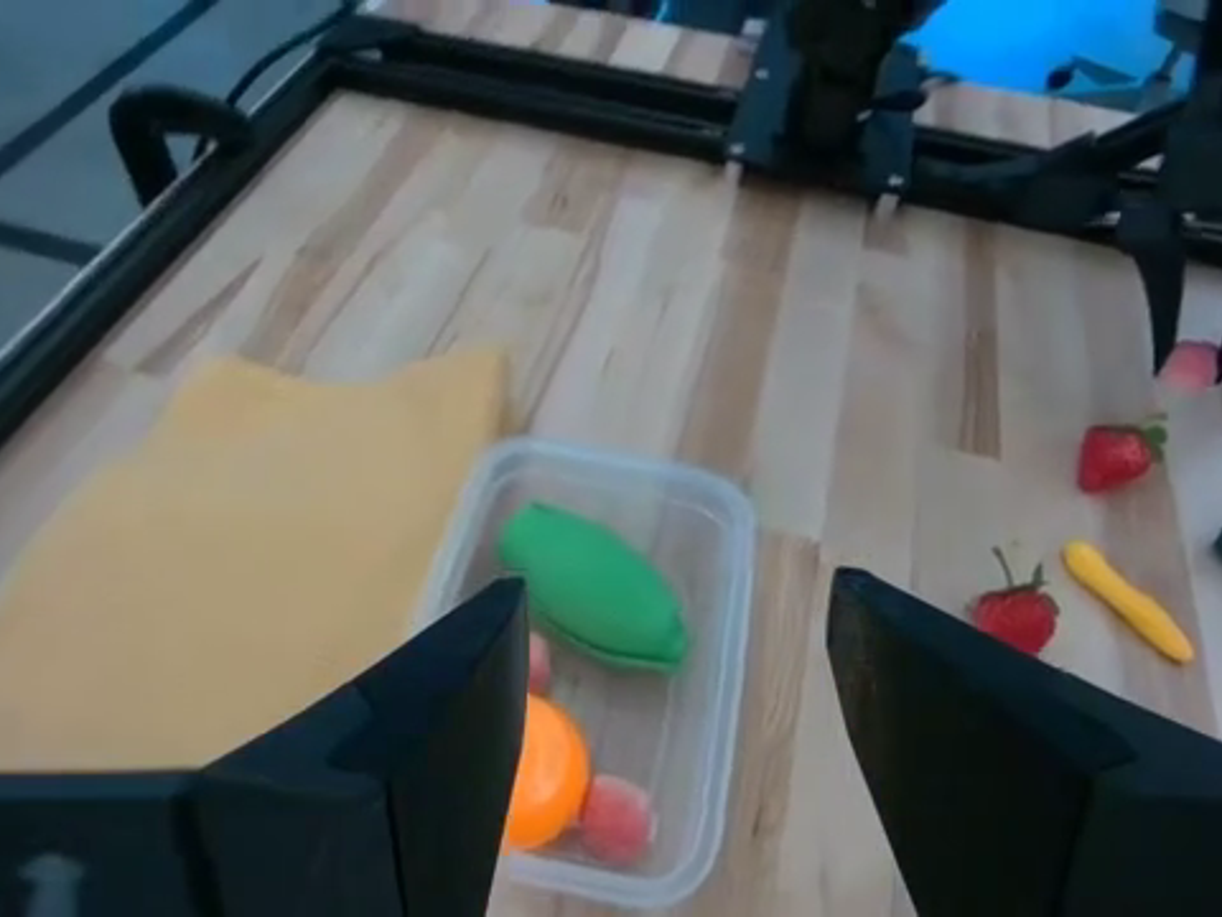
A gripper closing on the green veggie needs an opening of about 48 mm.
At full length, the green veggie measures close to 89 mm.
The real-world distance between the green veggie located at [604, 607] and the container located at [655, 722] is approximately 55 mm.
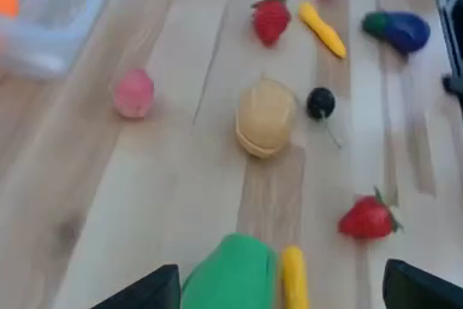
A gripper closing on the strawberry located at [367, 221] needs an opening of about 34 mm.
